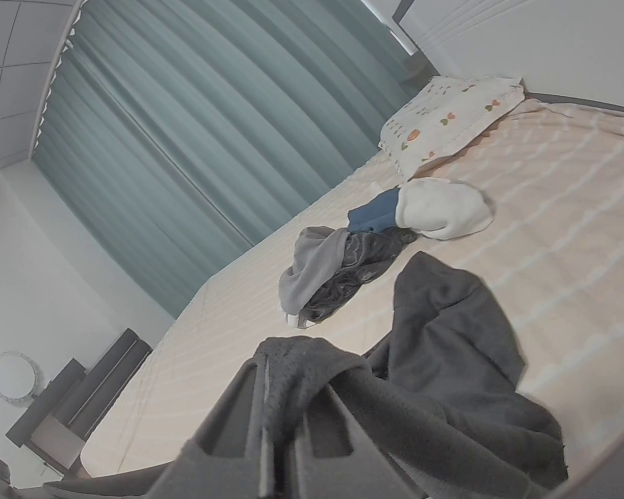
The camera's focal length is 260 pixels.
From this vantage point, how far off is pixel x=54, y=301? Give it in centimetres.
204.1 centimetres

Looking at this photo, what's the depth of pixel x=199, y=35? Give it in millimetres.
1282 millimetres

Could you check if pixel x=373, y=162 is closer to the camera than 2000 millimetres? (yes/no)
Yes

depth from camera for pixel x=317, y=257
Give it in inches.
22.2 inches

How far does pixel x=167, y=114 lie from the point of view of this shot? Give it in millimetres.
1600 millimetres

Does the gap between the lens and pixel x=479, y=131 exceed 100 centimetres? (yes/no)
No

